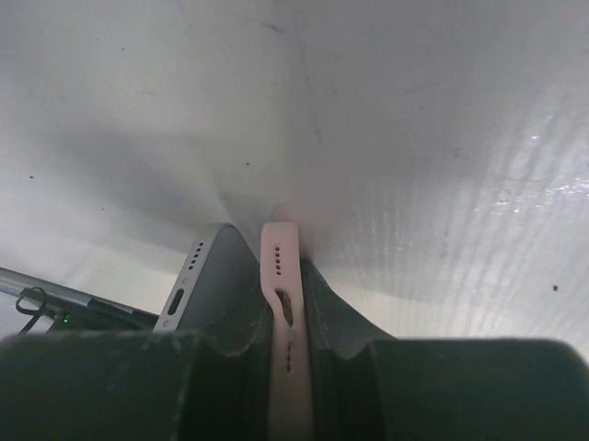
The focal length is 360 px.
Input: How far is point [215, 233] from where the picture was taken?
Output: 12.3 centimeters.
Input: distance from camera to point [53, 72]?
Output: 9.4 centimeters.
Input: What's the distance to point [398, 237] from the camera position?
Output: 10.2 centimeters.
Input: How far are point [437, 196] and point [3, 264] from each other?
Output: 38.7 centimeters.
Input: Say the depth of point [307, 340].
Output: 9.0 centimeters.
